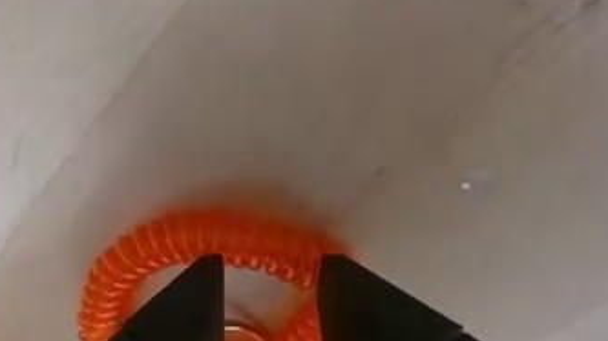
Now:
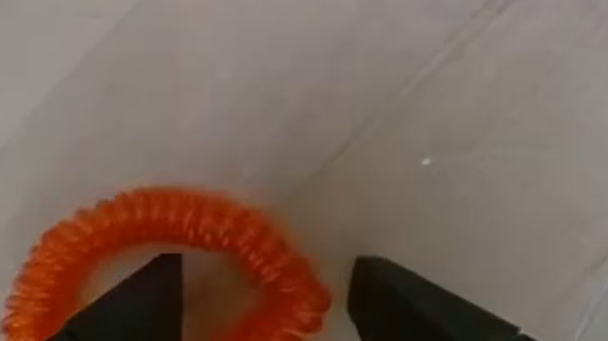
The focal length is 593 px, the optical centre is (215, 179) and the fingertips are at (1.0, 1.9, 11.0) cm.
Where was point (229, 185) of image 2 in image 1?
[274, 200]
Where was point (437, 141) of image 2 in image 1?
[479, 164]
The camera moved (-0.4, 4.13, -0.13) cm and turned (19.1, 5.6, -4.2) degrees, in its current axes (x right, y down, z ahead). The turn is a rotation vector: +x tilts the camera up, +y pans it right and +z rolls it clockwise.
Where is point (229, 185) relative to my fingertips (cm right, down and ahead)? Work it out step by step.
Same point in image 1: (274, 200)
Lens distortion: small
Corrected for the turn = (274, 200) rotated by (-19.1, -5.6, 4.2) degrees = (208, 410)
Disparity in y = 410 - 185 = 225 px
Pixels from centre = 410 - 179 = 231 px
Depth = (focal length * move down - pixels from centre * move ahead) / disparity = (593 * 4.13 - 231 * (-0.13)) / 225 = (2449.09 - (-30.03)) / 225 = 2479.12 / 225 = 11.0 cm
Right of the camera = (x - centre x) * depth / focal length = (229 - 215) * 11.0 / 593 = 0.3 cm
Down from the camera = (y - centre y) * depth / focal length = (185 - 179) * 11.0 / 593 = 0.1 cm
Offset = (right, down, depth) - fingertips = (0.3, 0.1, 11.0) - (1.0, 1.9, 11.0) = (-0.7, -1.8, 0.0) cm
Would closing now pinch that exact spot? maybe
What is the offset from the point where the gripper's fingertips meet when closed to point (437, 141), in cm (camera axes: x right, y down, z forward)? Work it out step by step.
Same point in image 1: (479, 164)
Lens distortion: small
Corrected for the turn = (479, 164) rotated by (-19.1, -5.6, 4.2) degrees = (417, 382)
Disparity in y = 382 - 141 = 241 px
Pixels from centre = 382 - 179 = 203 px
Depth = (focal length * move down - pixels from centre * move ahead) / disparity = (593 * 4.13 - 203 * (-0.13)) / 241 = (2449.09 - (-26.39)) / 241 = 2475.48 / 241 = 10.3 cm
Right of the camera = (x - centre x) * depth / focal length = (437 - 215) * 10.3 / 593 = 3.9 cm
Down from the camera = (y - centre y) * depth / focal length = (141 - 179) * 10.3 / 593 = -0.7 cm
Offset = (right, down, depth) - fingertips = (3.9, -0.7, 10.3) - (1.0, 1.9, 11.0) = (2.9, -2.6, -0.7) cm
Would closing now pinch that exact spot? no
